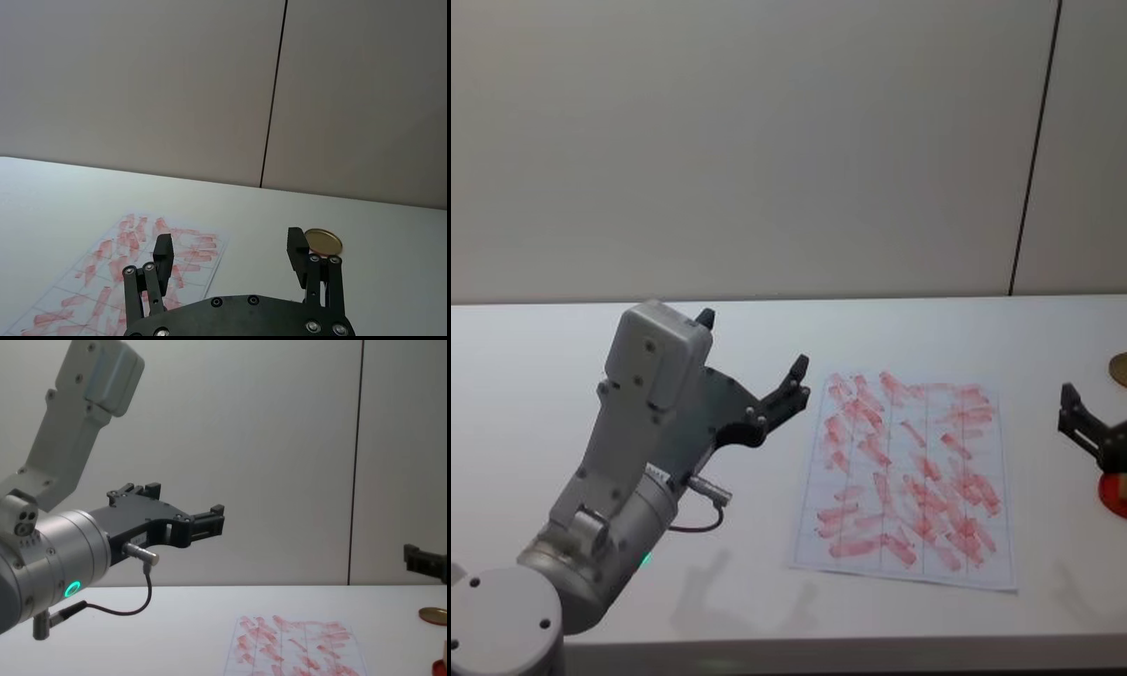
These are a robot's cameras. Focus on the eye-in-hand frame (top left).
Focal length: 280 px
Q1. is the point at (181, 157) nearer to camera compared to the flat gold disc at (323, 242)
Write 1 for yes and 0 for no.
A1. 0

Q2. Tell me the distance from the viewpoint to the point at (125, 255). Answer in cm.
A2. 41.9

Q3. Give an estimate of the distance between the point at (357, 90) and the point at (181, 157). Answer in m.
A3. 0.380

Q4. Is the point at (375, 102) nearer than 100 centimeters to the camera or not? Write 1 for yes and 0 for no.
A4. 1

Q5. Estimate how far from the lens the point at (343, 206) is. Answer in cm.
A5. 56.7

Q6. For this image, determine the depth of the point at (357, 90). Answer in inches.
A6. 19.7

